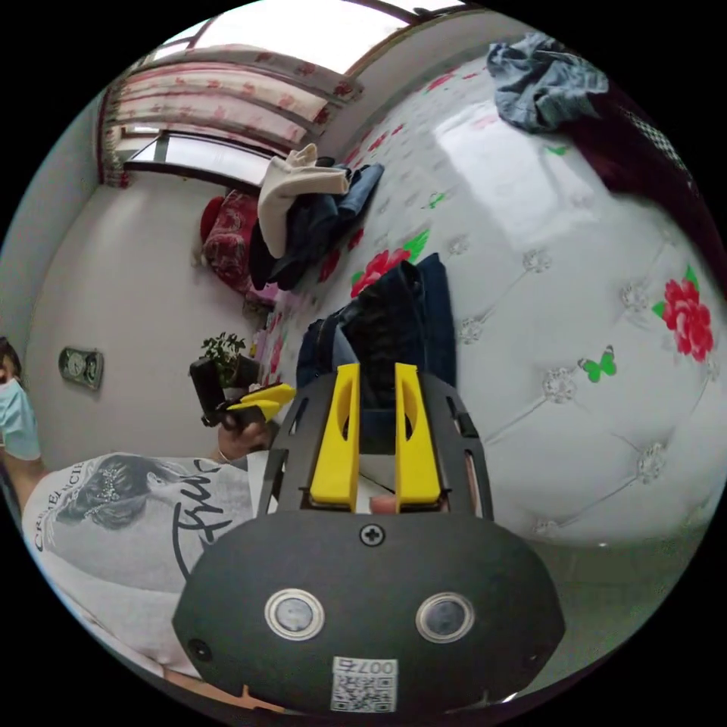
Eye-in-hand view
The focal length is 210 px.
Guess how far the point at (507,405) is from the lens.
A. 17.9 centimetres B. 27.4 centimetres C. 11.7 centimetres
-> A
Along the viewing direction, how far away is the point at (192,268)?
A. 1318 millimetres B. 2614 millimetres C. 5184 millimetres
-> A
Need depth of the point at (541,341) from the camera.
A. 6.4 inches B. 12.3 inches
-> A
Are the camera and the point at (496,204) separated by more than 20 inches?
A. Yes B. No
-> B
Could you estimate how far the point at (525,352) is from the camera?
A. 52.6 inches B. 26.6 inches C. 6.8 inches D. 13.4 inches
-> C
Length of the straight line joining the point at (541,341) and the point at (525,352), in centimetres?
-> 1.9 centimetres
